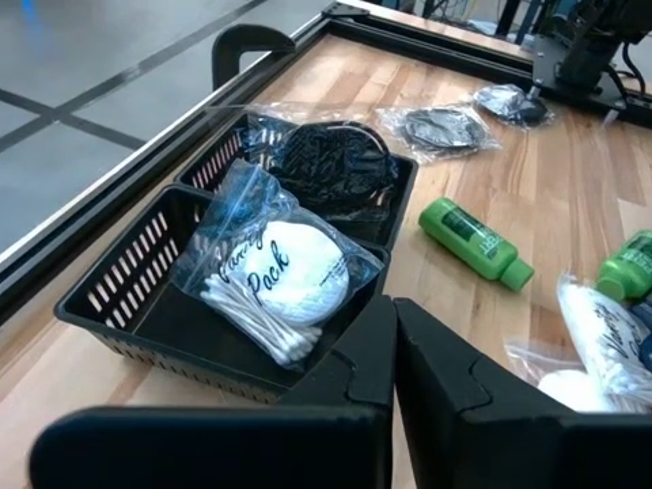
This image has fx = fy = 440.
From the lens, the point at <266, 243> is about 27.4 cm away.
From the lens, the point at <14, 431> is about 23.9 cm away.
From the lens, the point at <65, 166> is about 182.4 cm away.
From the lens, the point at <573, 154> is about 51.7 cm away.
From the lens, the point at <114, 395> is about 25.8 cm away.
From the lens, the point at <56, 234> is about 31.9 cm away.
